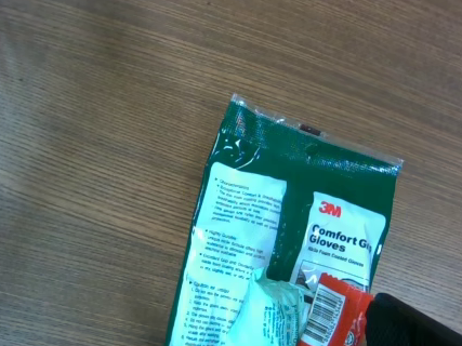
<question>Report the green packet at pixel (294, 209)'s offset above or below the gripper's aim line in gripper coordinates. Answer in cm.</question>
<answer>down by 4.0</answer>
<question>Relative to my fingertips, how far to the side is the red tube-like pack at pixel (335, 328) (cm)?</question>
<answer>right by 8.3</answer>
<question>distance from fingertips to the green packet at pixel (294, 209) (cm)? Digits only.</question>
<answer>15.6</answer>
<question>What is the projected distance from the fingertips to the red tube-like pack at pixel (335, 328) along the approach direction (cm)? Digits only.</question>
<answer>6.6</answer>
